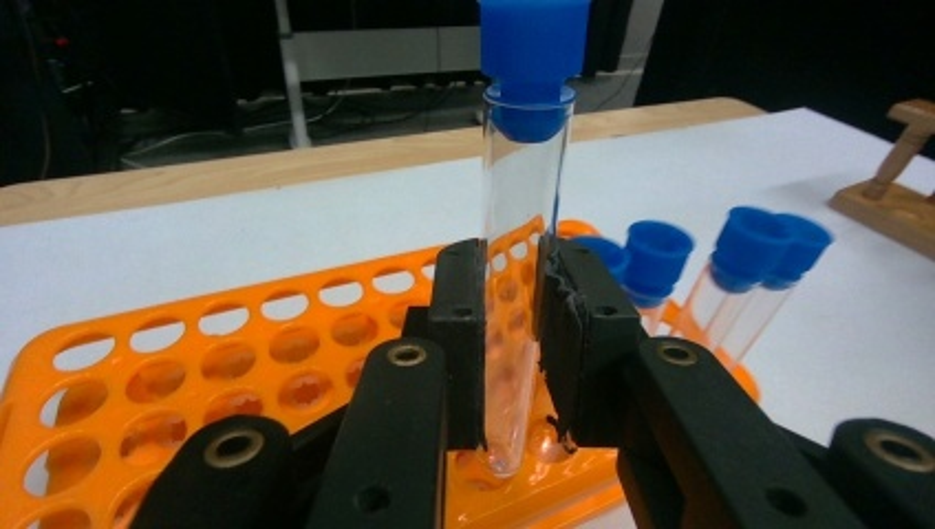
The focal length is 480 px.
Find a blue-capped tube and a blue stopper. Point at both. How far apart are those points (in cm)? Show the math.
Blue-capped tube: pixel (534, 29), depth ≈ 5.7 cm
Blue stopper: pixel (660, 245), depth ≈ 12.3 cm
Offset across the image ≈ 4.8 cm
Depth offset = 12.3 - 5.7 = 6.6 cm
Total distance = √(offset across the image² + depth offset²) = √(4.8² + 6.6²) = 8.2 cm
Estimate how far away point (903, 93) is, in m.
0.91
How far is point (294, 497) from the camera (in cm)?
6.1
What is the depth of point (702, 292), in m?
0.14
